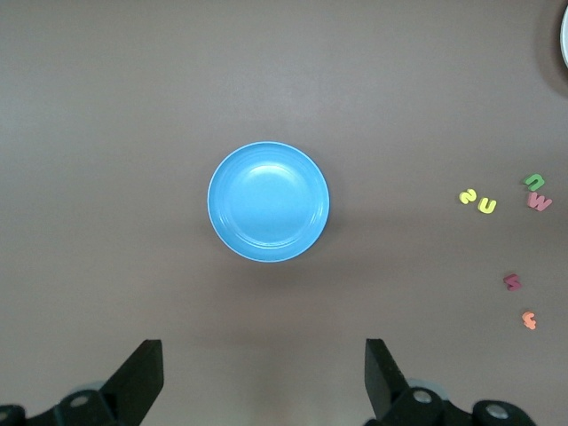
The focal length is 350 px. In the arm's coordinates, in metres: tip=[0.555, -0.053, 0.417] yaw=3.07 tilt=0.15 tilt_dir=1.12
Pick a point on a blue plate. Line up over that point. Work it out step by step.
Blue plate: at (267, 201)
Going straight down, the gripper lands at: (294, 198)
Error right in the image ≈ -0.044 m
Error up in the image ≈ -0.006 m
Image right, in the arm's axes = (cos(yaw), sin(yaw)) = (cos(3.07), sin(3.07)) = (-0.997, 0.072)
Image up, in the arm's axes = (-sin(yaw), cos(yaw)) = (-0.072, -0.997)
Move = error right × image right + error up × image up = -0.044 × (-0.997, 0.072) + (-0.006) × (-0.072, -0.997) = (0.044, 0.003) m
New position = tip + move = (0.555, -0.053) + (0.044, 0.003) = (0.599, -0.050) m
Distance to move = √(0.044² + 0.003²) = 0.044 m
Lined up to begin with (within 0.02 m)? 0.044 ≥ 0.02, so no
